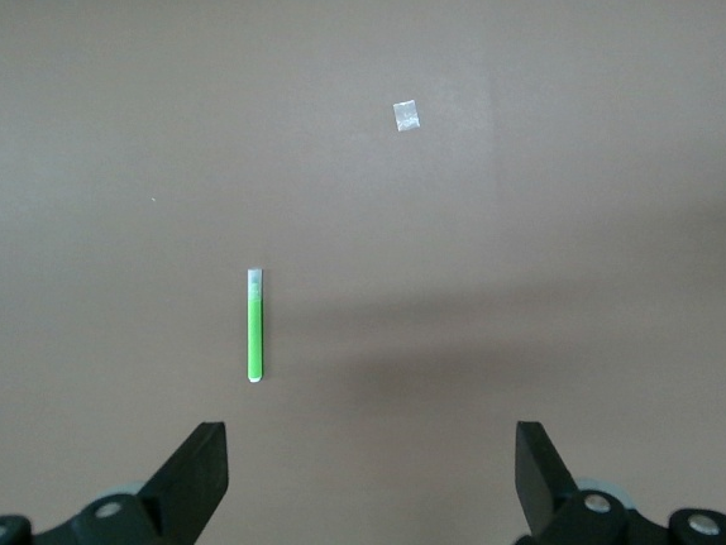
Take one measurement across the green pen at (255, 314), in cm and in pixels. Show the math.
Physical size ≈ 13.4 cm
Edges: (255, 268), (255, 382)
Apparent size = 382 - 268 = 114 px
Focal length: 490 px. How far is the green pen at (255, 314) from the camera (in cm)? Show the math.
Distance = focal length * physical size / apparent size = 490 * 13.4 / 114 = 57.6 cm
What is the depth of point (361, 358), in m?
0.568
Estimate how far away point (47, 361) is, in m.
0.587
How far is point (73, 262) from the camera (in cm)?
57.3
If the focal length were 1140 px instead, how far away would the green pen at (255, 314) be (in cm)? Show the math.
Distance = focal length * physical size / apparent size = 1140 * 13.4 / 114 = 134.0 cm
